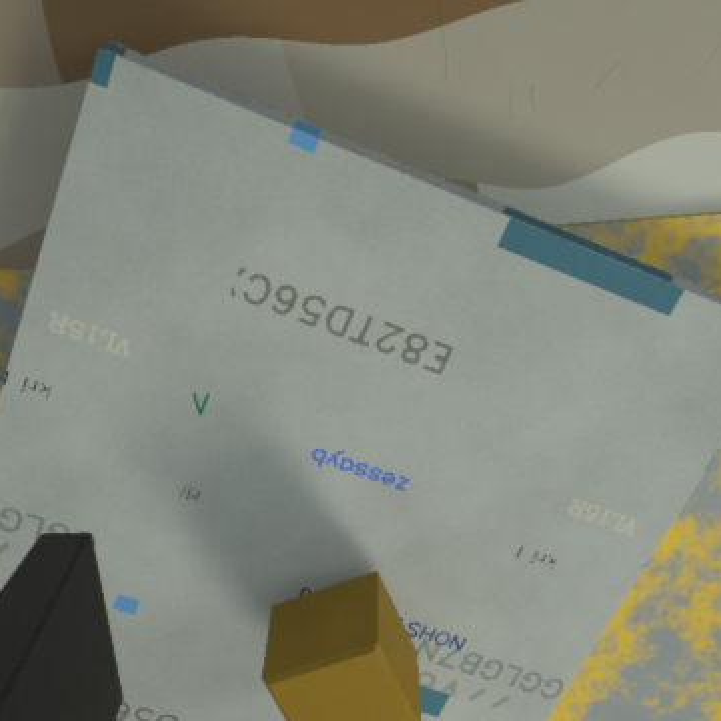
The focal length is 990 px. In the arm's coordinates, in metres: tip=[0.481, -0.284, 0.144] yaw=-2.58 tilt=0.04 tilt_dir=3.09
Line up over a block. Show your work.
Block: at (341, 655)
Spot straight below the gripper: (404, 266)
Gap right in the picture ≈ -0.018 m
Gap up in the picture ≈ -0.085 m
Picture right, in the arm's axes = (cos(yaw), sin(yaw)) = (cos(-2.58), sin(-2.58)) = (-0.846, -0.533)
Picture up, in the arm's axes = (-sin(yaw), cos(yaw)) = (0.533, -0.846)
Move = gap right × picture right + gap up × picture up = -0.018 × (-0.846, -0.533) + (-0.085) × (0.533, -0.846) = (-0.030, 0.082) m
New position = tip + move = (0.481, -0.284) + (-0.030, 0.082) = (0.451, -0.202) m
Distance to move = √((-0.030)² + 0.082²) = 0.087 m
Lined up before the move (within 0.02 m)? 0.087 ≥ 0.02, so no
